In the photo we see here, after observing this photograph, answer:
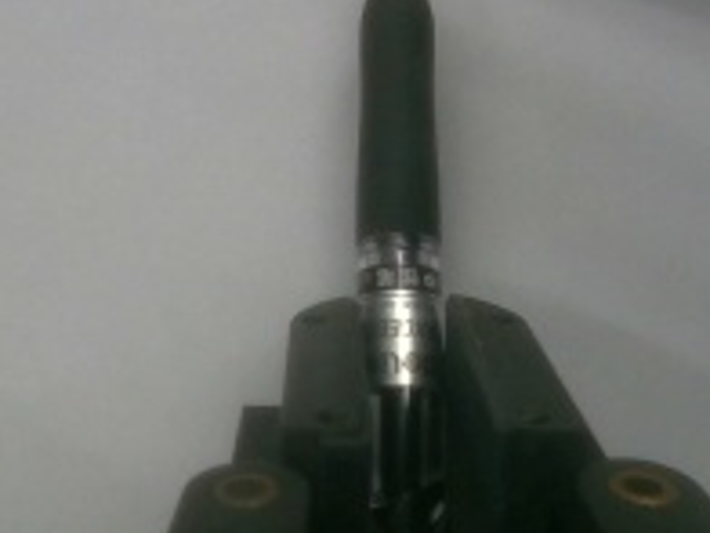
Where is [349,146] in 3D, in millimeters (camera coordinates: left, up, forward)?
(1, 20, 132)

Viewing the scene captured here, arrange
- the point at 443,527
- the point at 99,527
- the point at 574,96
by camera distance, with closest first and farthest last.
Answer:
the point at 443,527 → the point at 99,527 → the point at 574,96

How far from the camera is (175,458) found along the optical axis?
0.378 ft

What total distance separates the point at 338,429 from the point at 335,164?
6.7 cm

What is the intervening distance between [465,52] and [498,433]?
0.084 m

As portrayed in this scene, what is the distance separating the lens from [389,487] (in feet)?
0.282

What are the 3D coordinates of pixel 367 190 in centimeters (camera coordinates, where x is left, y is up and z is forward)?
(-0.1, 0.9, 9.9)

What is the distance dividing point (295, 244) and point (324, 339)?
3.9 centimetres

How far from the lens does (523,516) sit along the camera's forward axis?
2.81 inches

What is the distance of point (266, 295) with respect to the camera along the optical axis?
0.124 meters

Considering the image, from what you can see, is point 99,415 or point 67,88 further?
point 67,88

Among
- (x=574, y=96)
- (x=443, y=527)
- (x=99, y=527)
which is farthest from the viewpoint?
(x=574, y=96)

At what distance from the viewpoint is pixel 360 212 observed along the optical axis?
9.9 centimetres

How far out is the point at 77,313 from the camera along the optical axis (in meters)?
0.125

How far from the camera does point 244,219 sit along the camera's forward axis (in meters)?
0.129

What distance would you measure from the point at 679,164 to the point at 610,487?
0.075 meters

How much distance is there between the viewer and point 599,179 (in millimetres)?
127

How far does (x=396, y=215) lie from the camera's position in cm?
9.6

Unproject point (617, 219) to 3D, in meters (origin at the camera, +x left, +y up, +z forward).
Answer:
(-0.041, 0.007, 0.125)

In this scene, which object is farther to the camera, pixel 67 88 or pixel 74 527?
pixel 67 88

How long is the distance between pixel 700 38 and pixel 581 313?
0.054m

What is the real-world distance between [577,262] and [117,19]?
92 millimetres

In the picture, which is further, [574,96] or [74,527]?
[574,96]
